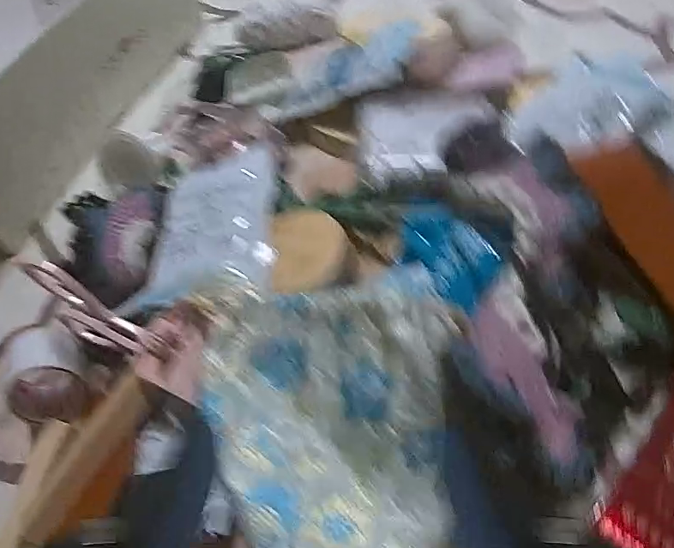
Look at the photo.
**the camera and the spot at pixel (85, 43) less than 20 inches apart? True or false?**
true

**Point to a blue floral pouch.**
(327, 441)

